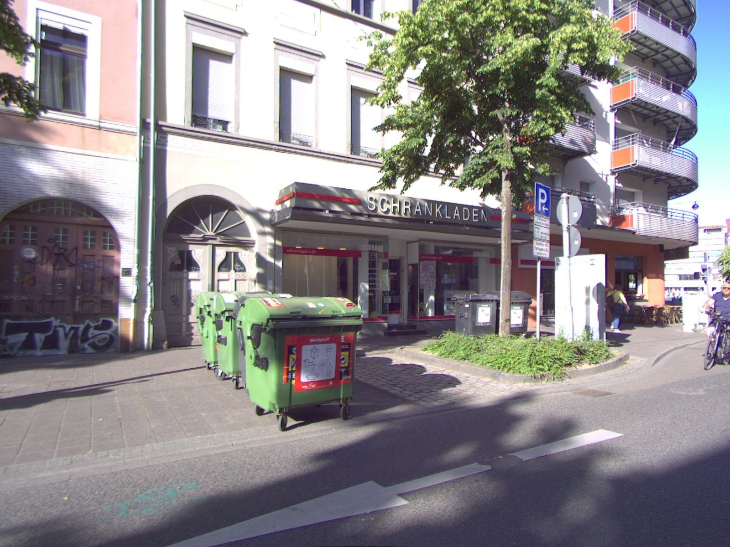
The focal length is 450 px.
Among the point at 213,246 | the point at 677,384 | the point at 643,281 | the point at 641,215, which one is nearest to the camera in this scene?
the point at 677,384

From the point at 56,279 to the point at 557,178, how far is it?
17827 millimetres

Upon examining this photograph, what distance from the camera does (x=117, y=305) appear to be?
10.5 meters

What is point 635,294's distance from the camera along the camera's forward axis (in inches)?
866

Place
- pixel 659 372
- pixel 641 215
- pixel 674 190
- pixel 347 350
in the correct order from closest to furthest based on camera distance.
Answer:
pixel 347 350 → pixel 659 372 → pixel 641 215 → pixel 674 190

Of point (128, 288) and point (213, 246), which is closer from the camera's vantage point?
point (128, 288)

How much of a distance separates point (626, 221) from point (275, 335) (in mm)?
19272

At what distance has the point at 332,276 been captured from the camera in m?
16.0

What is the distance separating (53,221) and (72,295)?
1.65 metres

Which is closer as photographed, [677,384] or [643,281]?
[677,384]

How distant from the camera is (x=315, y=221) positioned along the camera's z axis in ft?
40.1

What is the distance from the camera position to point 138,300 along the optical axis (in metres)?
10.8

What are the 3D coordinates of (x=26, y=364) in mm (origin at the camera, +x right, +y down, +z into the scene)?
(-6539, 1697, 8592)

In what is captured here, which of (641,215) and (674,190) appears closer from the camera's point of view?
(641,215)

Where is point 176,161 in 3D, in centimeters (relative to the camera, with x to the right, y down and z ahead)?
(-474, -271, 1130)

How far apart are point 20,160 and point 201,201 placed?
16.6ft

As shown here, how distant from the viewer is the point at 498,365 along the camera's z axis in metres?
8.24

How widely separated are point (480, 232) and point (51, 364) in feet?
39.3

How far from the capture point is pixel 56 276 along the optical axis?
10148mm

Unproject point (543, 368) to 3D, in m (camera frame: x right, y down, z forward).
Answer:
(3.21, 1.64, 8.10)

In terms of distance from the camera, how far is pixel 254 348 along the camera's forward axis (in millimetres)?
5167

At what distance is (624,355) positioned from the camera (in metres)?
10.4

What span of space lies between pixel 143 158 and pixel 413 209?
7.32 meters
